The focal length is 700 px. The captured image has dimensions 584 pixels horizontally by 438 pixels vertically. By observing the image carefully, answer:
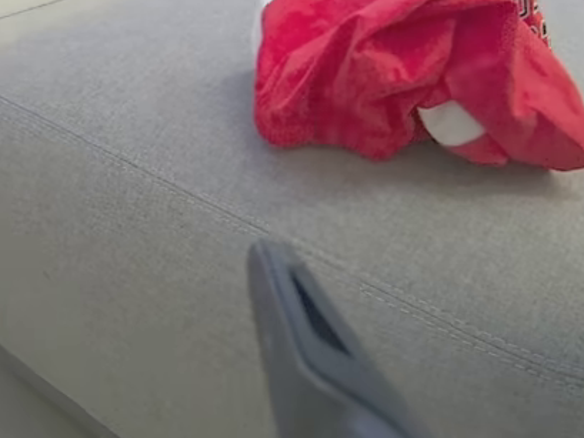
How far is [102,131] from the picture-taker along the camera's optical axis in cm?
44.5

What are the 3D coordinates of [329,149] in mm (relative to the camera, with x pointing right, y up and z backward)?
(21, 42, -446)

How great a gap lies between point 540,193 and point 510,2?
11.8 cm

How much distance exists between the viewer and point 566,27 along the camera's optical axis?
68.2cm

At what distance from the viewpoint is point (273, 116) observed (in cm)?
41.3

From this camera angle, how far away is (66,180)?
1.446 ft

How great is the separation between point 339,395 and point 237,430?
0.372 m

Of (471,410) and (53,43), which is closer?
(471,410)

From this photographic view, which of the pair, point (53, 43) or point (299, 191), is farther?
point (53, 43)

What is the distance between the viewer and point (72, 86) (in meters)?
0.469

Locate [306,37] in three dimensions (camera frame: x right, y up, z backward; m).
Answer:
(0.007, 0.106, -0.427)

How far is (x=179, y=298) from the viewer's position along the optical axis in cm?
41.9

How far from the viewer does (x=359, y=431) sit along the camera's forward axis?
7.6 centimetres

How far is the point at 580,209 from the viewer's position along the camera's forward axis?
1.487 feet

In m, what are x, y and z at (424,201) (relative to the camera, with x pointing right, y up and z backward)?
(0.071, 0.010, -0.429)

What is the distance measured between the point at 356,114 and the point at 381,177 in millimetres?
47

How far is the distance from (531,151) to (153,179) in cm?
21.1

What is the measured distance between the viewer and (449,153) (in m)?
0.462

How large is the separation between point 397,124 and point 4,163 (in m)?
0.256

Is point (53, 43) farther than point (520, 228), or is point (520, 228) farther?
point (53, 43)

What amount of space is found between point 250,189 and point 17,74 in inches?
7.91
